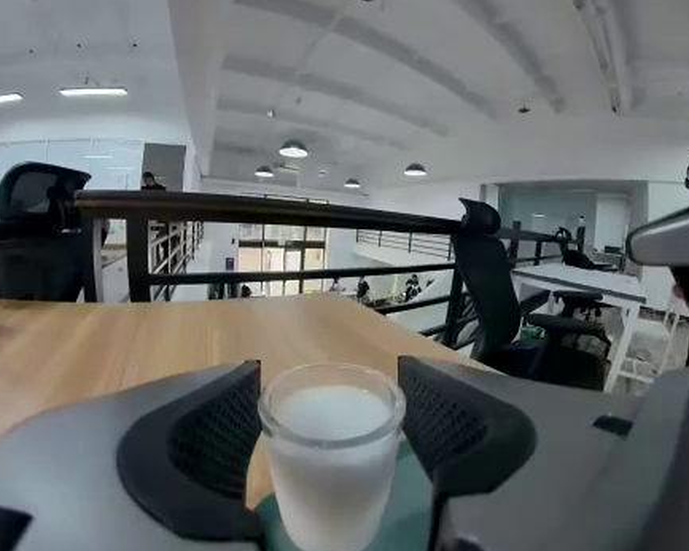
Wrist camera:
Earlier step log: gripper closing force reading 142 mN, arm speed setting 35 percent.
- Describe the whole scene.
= A gripper holds a clear cup with white contents above a light wood-look table. Beyond the table are a dark railing, black office chairs and a white table, overlooking a lower floor with a few people. The room is bright, with white walls and hanging lamps.
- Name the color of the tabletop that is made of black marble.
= It's light brown wood-look, not black marble.
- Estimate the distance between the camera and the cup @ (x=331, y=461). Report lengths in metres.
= 0.06
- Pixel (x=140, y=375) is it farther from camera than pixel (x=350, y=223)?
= no
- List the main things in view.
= Gripper, cup, wooden table, railing, office chairs, white table, ceiling lamps
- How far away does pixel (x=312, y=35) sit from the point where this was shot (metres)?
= 2.49
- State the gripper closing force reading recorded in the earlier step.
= 142 mN
